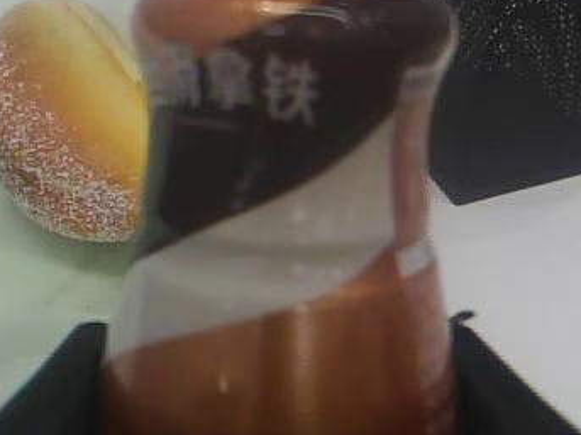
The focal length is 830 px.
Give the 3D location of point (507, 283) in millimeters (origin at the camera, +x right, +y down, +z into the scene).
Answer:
(75, 23, 294)

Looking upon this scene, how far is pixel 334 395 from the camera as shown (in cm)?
8.9

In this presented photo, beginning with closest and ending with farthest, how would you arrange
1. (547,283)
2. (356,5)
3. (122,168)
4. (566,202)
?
(356,5) → (122,168) → (547,283) → (566,202)

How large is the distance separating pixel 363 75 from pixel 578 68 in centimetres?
23.9

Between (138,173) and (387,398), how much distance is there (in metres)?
0.177

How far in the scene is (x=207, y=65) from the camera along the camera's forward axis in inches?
3.34

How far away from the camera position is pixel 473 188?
321mm

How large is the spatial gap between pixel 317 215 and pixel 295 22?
0.066ft

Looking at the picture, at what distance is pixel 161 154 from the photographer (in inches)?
3.63

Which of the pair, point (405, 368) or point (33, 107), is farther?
point (33, 107)

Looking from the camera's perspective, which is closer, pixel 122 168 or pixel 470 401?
pixel 470 401

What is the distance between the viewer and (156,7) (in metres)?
0.090

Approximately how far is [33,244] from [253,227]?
0.733ft

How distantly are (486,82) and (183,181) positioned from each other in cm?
21.8

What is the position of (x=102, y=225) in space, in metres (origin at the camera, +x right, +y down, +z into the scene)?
(-0.060, 0.003, 0.264)

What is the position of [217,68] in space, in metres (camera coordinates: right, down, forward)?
(-0.007, -0.015, 0.084)

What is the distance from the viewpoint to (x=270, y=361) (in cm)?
8.8

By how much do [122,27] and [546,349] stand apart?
18.5cm

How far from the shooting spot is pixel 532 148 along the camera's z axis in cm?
32.0

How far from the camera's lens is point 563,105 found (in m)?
0.312

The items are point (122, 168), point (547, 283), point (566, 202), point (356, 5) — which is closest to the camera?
point (356, 5)

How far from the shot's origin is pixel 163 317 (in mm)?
92

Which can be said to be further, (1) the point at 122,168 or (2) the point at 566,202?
(2) the point at 566,202
